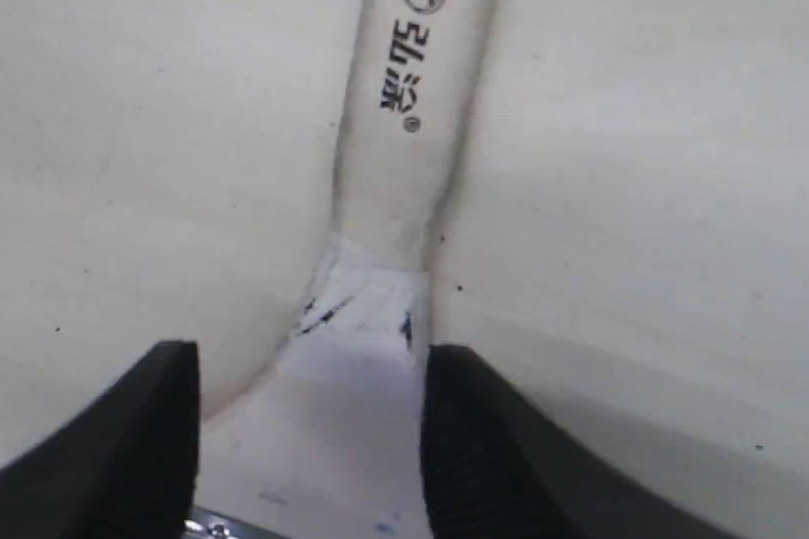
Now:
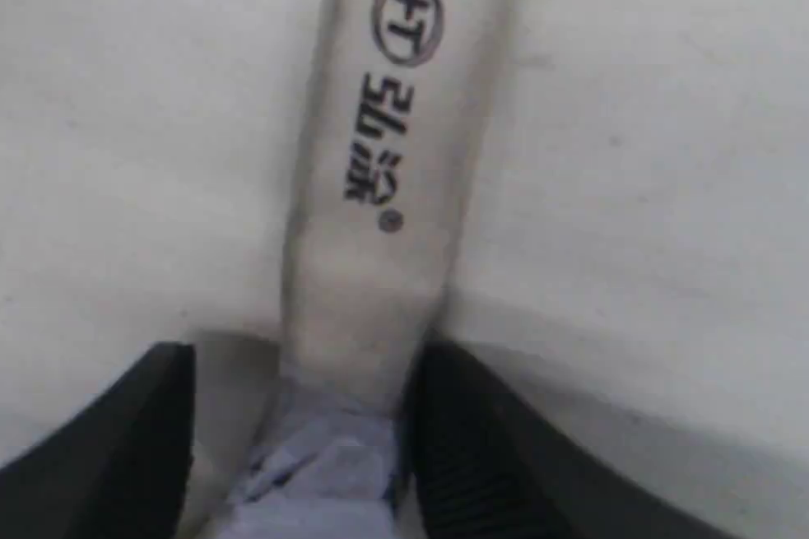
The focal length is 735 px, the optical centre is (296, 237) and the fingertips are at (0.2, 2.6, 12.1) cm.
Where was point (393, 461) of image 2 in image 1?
[408, 303]
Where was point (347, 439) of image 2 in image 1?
[375, 287]
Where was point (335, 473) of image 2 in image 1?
[365, 312]
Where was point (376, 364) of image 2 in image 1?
[398, 230]
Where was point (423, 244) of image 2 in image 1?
[434, 140]
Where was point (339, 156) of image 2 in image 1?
[377, 78]
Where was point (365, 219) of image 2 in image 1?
[394, 122]
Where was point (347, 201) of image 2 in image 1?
[381, 109]
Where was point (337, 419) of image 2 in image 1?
[368, 271]
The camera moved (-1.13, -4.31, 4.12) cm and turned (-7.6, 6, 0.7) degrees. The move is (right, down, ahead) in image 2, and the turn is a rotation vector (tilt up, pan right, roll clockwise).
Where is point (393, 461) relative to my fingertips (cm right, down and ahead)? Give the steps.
Same point in image 1: (408, 303)
Lens distortion: small
Without the rotation = (408, 303) rotated by (7.6, -6, -0.7) degrees = (330, 204)
Shift in y = 204 - 461 = -257 px
Pixels from centre = 204 - 237 = -33 px
Depth = (focal length * move down - pixels from centre * move ahead) / shift = (735 * (-4.31) - (-33) * 4.12) / (-257) = (-3167.85 - (-135.96)) / (-257) = -3031.89 / (-257) = 11.8 cm
Right of the camera = (x - centre x) * depth / focal length = (393 - 296) * 11.8 / 735 = 1.6 cm
Down from the camera = (y - centre y) * depth / focal length = (461 - 237) * 11.8 / 735 = 3.6 cm
From the fingertips = (right, down, depth) - fingertips = (1.6, 3.6, 11.8) - (0.2, 2.6, 12.1) = (1.4, 1.0, -0.3) cm
Between the fingers? yes
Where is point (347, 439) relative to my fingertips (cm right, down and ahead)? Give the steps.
Same point in image 1: (375, 287)
Lens distortion: small
Without the rotation = (375, 287) rotated by (7.6, -6, -0.7) degrees = (298, 189)
Shift in y = 189 - 439 = -250 px
Pixels from centre = 189 - 237 = -48 px
Depth = (focal length * move down - pixels from centre * move ahead) / shift = (735 * (-4.31) - (-48) * 4.12) / (-250) = (-3167.85 - (-197.76)) / (-250) = -2970.09 / (-250) = 11.9 cm
Right of the camera = (x - centre x) * depth / focal length = (347 - 296) * 11.9 / 735 = 0.8 cm
Down from the camera = (y - centre y) * depth / focal length = (439 - 237) * 11.9 / 735 = 3.3 cm
From the fingertips = (right, down, depth) - fingertips = (0.8, 3.3, 11.9) - (0.2, 2.6, 12.1) = (0.6, 0.7, -0.2) cm
Between the fingers? yes
